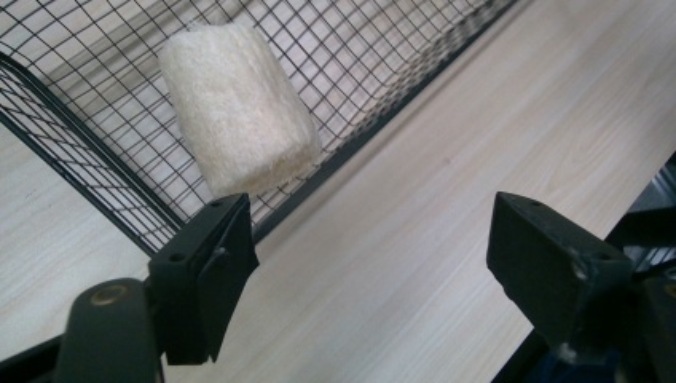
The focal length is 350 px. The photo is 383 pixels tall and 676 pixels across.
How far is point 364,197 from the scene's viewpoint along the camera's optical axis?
0.24 m

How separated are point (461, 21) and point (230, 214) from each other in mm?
259

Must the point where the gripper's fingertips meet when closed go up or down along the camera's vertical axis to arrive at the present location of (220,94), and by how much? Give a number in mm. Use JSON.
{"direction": "up", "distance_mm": 52}

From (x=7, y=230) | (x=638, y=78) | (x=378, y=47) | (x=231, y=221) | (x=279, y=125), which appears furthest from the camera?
(x=638, y=78)

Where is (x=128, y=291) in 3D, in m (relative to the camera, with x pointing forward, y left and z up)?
(0.063, 0.039, -0.018)

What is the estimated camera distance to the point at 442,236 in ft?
0.84

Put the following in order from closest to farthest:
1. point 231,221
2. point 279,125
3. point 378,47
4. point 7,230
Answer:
1. point 231,221
2. point 279,125
3. point 7,230
4. point 378,47

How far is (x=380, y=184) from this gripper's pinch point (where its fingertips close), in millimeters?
134

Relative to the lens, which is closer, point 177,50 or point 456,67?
point 177,50

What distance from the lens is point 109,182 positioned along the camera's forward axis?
0.20 meters

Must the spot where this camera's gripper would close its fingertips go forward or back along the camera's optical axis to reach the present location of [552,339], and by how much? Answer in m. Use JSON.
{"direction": "back", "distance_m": 0.042}

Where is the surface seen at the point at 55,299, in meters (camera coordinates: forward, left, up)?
(0.188, 0.155, -0.059)

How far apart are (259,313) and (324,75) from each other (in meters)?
0.16

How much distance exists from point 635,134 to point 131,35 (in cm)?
41.3

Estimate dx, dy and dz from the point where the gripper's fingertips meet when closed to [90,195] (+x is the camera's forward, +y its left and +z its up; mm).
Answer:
(16, 103, 6)

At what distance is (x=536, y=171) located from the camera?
0.931 feet

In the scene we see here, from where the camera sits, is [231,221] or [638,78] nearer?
[231,221]

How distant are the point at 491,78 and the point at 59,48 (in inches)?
11.41

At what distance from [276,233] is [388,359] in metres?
0.12

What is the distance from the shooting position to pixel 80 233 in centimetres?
19.2

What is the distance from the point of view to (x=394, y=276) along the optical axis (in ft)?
0.81

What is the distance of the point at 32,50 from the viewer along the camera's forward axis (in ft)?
0.61

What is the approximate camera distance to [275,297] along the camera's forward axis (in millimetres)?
222

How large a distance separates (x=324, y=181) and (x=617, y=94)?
0.943 ft

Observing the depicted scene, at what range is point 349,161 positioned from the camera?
0.784 ft

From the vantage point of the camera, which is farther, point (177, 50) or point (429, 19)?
point (429, 19)

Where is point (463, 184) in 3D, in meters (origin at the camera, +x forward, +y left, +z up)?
(0.264, -0.095, 0.006)
